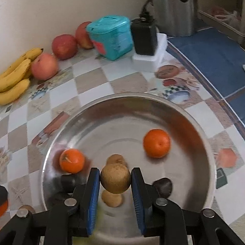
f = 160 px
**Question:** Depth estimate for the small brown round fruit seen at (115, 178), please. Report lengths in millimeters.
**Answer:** 111 millimeters

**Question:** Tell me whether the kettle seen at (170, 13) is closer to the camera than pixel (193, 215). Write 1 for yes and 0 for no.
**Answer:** 0

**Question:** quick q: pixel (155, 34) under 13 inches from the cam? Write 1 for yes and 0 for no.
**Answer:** 1

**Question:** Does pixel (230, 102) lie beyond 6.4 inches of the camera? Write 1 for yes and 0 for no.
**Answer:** 1

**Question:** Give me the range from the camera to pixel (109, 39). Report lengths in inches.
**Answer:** 11.6 inches

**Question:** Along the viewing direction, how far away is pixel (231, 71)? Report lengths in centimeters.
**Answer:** 25.9 centimeters

